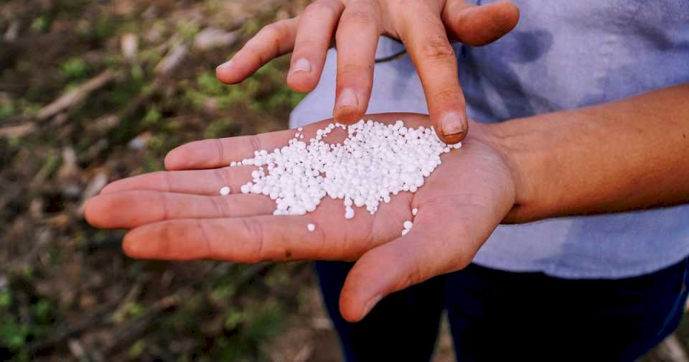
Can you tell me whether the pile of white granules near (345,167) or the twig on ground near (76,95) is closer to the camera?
pile of white granules
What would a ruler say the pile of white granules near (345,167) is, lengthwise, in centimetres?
11.0
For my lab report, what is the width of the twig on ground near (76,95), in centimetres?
1.3
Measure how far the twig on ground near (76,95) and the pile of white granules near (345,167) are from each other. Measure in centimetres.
39.8
